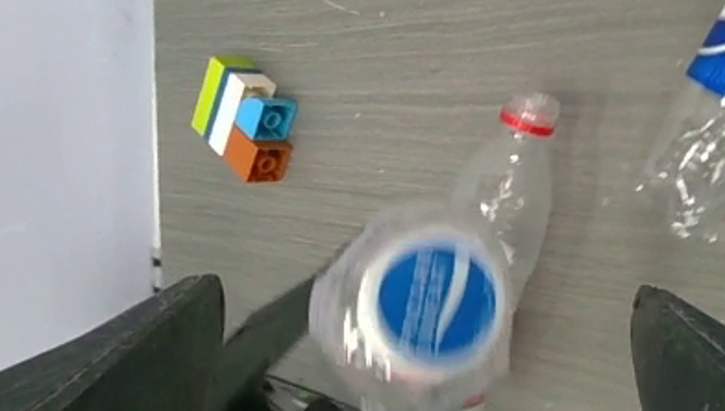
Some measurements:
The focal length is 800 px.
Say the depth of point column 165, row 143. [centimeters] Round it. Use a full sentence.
The z-distance from the camera to point column 165, row 143 is 76 cm.
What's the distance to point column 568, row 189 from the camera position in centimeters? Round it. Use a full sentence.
The camera's distance to point column 568, row 189 comes out to 45 cm.
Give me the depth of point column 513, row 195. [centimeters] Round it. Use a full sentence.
Relative to the camera, point column 513, row 195 sits at a depth of 43 cm.
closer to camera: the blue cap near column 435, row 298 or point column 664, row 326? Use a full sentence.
In the depth comparison of the blue cap near column 435, row 298 and point column 664, row 326, the closer one is point column 664, row 326.
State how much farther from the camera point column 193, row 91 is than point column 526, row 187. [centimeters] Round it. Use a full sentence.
Point column 193, row 91 is more remote from the camera than point column 526, row 187 by 29 cm.
